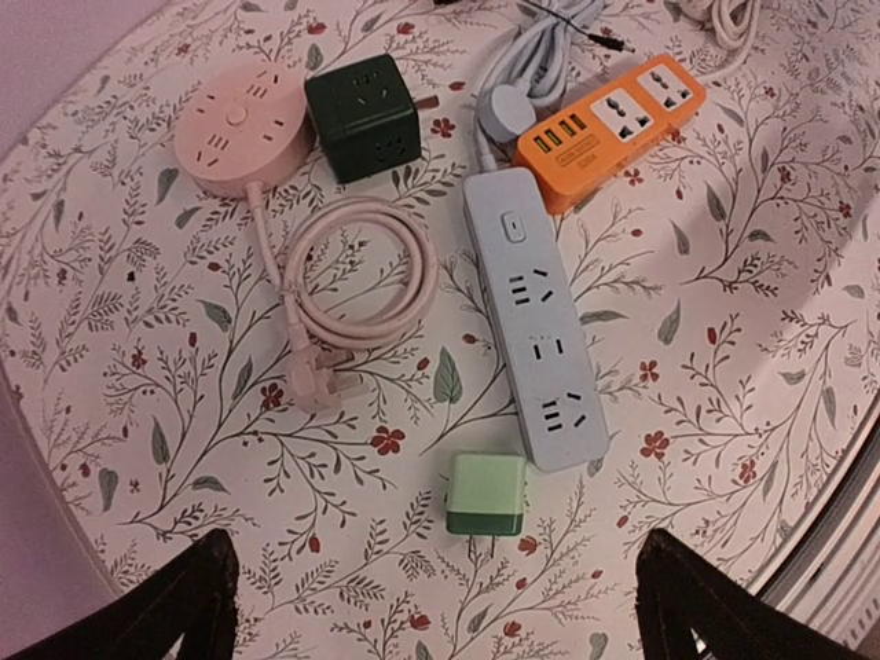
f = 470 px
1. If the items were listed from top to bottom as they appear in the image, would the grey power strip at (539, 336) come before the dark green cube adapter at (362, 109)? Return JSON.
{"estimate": "no"}
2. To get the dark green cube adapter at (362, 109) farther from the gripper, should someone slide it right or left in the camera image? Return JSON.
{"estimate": "left"}
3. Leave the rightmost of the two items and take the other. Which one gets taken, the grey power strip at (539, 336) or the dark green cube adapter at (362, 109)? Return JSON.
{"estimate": "the dark green cube adapter"}
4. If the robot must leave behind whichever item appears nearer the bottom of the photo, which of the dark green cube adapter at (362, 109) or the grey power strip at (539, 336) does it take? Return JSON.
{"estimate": "the dark green cube adapter"}
